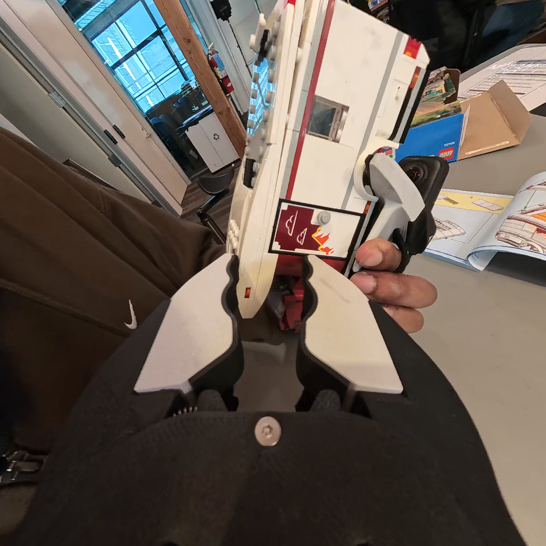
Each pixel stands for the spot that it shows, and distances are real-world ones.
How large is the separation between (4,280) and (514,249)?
433 millimetres

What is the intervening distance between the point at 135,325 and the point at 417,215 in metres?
0.262

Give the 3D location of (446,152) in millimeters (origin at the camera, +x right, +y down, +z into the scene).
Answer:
(287, -198, 378)

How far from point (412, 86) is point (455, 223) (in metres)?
0.260

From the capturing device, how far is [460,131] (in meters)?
0.352

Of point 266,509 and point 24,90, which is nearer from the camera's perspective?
point 266,509

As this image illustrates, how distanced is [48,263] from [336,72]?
25.3 centimetres

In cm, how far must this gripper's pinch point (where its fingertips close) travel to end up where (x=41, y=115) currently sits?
334.3

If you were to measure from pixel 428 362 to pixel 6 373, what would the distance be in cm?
24.2

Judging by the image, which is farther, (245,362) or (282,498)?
(245,362)

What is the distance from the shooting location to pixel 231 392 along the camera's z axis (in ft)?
0.979

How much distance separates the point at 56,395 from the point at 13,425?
0.92 inches

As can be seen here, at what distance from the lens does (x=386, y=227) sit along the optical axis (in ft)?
0.448

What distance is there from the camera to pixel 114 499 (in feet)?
0.134

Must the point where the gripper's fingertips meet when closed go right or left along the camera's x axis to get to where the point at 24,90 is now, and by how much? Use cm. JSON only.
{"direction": "left", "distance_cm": 224.0}

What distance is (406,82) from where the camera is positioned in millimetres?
113

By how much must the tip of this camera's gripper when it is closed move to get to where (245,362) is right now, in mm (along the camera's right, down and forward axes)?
(-37, 133, 174)

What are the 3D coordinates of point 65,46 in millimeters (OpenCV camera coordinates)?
(-2307, -2512, 2544)

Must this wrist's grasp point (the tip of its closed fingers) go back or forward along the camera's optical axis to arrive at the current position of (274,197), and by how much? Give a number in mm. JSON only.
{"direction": "back", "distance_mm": 22}

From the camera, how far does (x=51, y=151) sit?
2302mm

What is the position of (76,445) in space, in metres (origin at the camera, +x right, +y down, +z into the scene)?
(-0.044, 0.038, 0.051)

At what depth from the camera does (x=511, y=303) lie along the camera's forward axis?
229 mm

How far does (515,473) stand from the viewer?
0.165 m

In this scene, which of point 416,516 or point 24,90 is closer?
point 416,516

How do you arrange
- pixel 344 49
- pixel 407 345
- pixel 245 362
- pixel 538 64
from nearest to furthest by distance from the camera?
pixel 407 345, pixel 344 49, pixel 245 362, pixel 538 64

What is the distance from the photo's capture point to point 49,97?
7.075 ft

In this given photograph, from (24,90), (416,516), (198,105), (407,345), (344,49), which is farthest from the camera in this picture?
(198,105)
